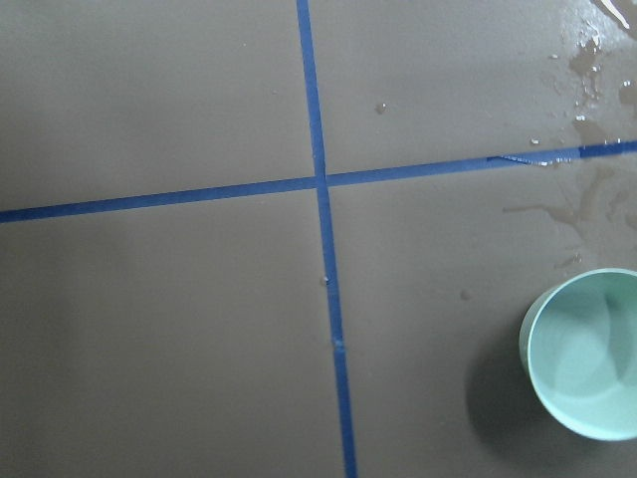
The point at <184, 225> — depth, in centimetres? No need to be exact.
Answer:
Somewhere near 38 centimetres.
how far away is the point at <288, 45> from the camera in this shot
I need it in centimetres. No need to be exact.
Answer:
39 centimetres, roughly.
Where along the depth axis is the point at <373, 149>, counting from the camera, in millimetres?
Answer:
Looks like 381 millimetres.
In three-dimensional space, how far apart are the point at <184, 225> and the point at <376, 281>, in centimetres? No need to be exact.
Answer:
approx 16 centimetres
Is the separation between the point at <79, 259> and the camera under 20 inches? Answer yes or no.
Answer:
Yes.
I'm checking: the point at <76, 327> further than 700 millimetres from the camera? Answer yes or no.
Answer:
No.
